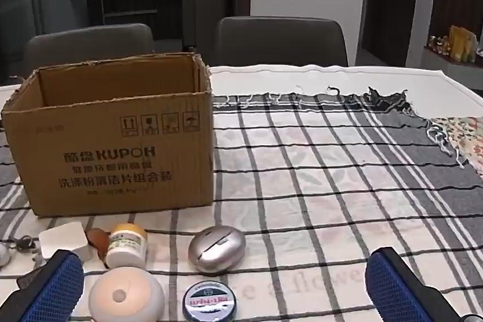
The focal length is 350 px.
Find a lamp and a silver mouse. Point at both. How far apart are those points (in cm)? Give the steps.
Lamp: pixel (127, 299), depth: about 27.2 cm
Silver mouse: pixel (216, 250), depth: about 32.7 cm
Difference across the image: about 8.3 cm
Depth difference = 32.7 - 27.2 = 5.5 cm
Distance = sqrt(difference across the image^2 + depth difference^2) = sqrt(8.3^2 + 5.5^2) = 10.0 cm
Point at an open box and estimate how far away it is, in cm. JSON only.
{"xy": [111, 142], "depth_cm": 34.7}
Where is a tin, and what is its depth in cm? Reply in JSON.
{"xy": [211, 305], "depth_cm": 28.3}
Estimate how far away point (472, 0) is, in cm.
221.7
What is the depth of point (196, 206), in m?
0.41
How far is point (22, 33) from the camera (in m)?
1.56
